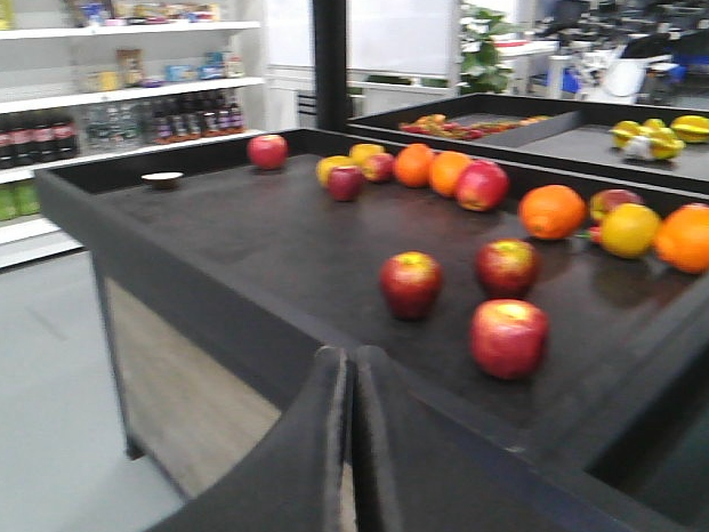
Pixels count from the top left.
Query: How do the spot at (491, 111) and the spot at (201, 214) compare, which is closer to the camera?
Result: the spot at (201, 214)
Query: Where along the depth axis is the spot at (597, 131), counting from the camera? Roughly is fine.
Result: around 1736 mm
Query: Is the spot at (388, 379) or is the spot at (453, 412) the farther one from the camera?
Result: the spot at (453, 412)
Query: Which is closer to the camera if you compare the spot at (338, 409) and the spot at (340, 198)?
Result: the spot at (338, 409)
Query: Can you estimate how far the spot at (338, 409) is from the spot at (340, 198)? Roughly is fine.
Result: around 1090 mm
